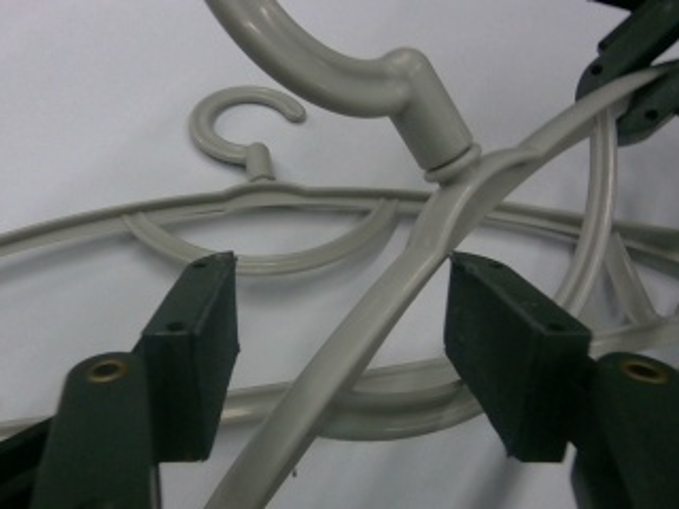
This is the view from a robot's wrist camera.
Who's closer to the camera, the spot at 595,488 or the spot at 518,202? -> Looks like the spot at 595,488.
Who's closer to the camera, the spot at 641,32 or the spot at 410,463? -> Looks like the spot at 641,32.
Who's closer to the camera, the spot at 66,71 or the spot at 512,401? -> Looks like the spot at 512,401.
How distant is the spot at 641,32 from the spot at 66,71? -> Roughly 10.9 inches in a straight line.
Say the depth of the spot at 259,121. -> Somewhere near 10.0 inches.
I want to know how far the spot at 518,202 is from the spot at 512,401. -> It's about 7.3 inches.
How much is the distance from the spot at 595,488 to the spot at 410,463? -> Straight line: 4.2 inches.
